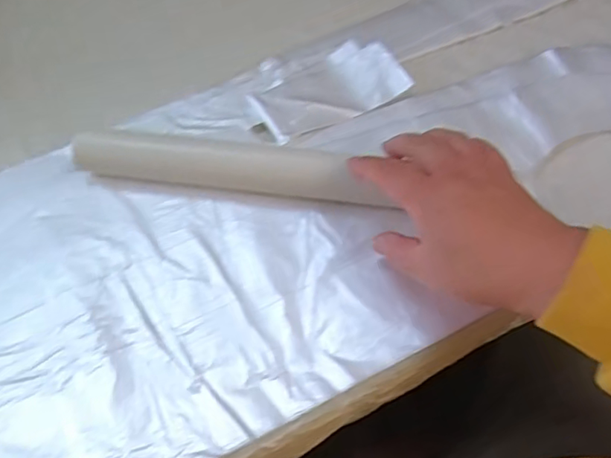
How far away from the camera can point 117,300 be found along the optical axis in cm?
40.8

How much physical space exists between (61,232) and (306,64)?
10.60 inches

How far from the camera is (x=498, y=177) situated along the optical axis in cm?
35.9

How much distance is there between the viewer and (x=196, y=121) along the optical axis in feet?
1.64

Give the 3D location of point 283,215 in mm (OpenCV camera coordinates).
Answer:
(-17, -11, 442)

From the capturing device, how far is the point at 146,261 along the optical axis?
425mm

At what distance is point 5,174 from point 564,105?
0.50 metres

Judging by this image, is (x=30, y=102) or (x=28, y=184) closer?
(x=28, y=184)

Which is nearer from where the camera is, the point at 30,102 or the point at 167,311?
the point at 167,311

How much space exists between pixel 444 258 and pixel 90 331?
254mm

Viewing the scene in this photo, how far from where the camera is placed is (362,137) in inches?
18.71

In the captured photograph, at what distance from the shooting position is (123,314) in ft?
1.32

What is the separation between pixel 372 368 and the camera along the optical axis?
371 millimetres

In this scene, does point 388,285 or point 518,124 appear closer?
point 388,285

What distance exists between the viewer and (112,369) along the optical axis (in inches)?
15.03

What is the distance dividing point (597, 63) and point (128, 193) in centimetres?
44.8

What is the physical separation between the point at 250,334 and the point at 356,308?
7.9 cm

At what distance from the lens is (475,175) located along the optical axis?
354 millimetres

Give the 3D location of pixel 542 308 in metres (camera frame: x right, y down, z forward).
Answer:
(0.136, 0.046, 0.313)

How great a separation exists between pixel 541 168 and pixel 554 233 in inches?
6.22

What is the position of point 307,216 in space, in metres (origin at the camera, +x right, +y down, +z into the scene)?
(0.002, -0.010, 0.441)

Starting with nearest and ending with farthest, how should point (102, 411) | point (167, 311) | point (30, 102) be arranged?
point (102, 411) → point (167, 311) → point (30, 102)

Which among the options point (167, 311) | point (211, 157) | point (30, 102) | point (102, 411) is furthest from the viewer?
point (30, 102)
